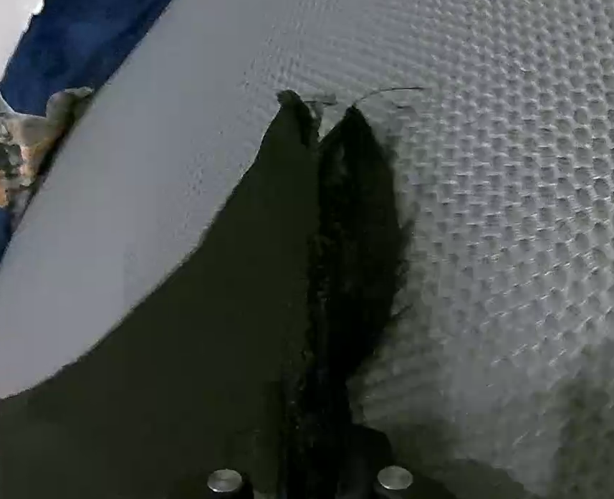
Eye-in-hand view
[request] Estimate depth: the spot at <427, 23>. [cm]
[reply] Estimated at 14.7 cm.
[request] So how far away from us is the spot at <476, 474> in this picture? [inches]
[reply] Looks like 3.7 in.
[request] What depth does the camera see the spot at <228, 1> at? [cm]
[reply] It's about 27.7 cm away.
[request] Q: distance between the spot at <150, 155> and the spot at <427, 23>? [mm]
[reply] About 206 mm, straight-line.
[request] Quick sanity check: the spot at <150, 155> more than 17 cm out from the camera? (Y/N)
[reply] Y
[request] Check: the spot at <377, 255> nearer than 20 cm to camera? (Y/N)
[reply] Y
